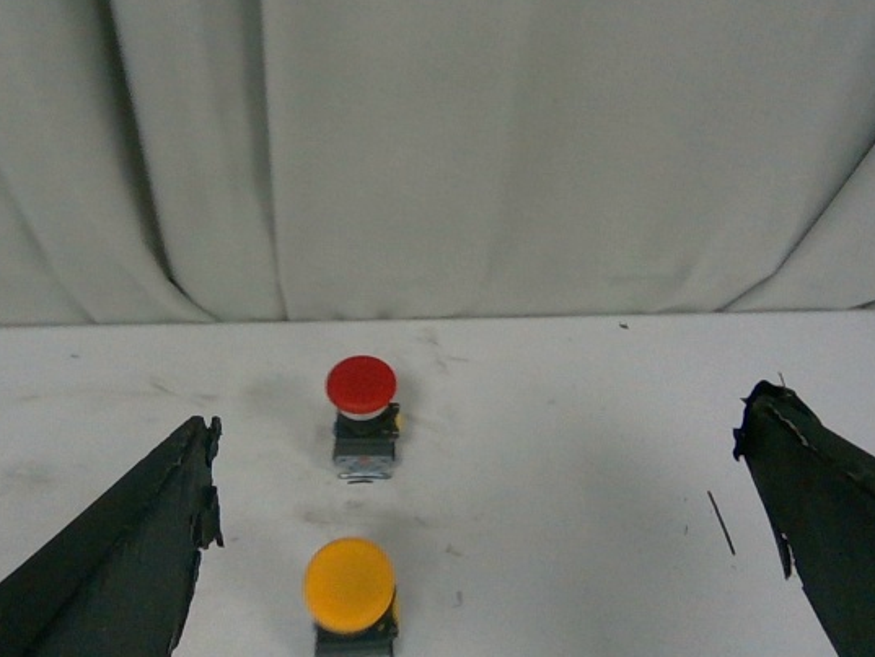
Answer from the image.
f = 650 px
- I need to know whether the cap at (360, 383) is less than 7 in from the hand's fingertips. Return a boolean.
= False
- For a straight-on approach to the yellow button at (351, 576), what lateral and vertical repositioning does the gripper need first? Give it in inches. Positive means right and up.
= (-1.1, -6.9)
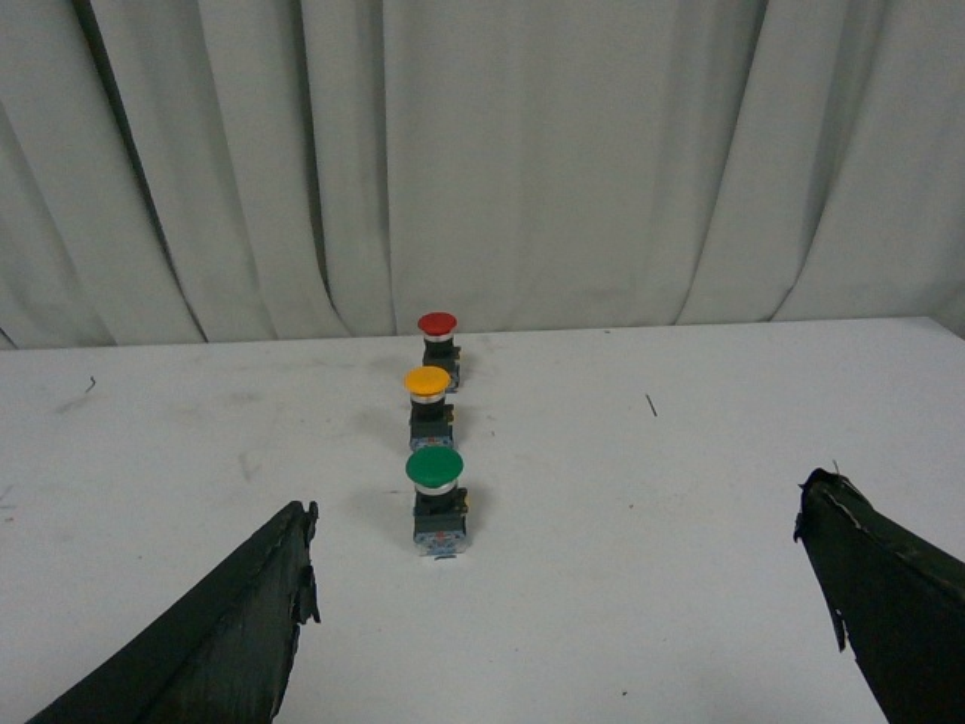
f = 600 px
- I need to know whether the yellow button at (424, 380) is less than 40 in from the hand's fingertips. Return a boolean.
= True
